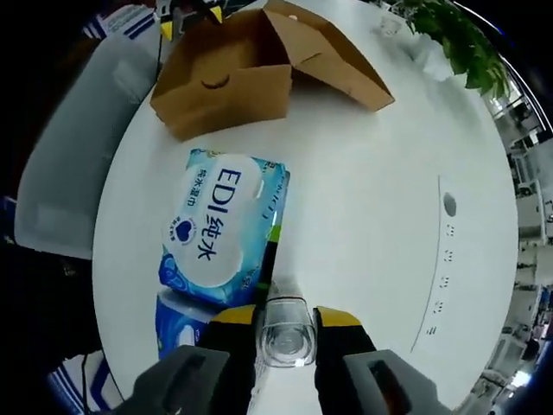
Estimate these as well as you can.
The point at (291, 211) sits 0.204 metres from the camera.
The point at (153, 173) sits 0.202 metres from the camera.
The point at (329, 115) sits 0.222 metres from the camera.
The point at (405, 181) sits 0.216 metres from the camera.
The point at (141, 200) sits 0.196 metres from the camera.
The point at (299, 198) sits 0.206 metres from the camera.
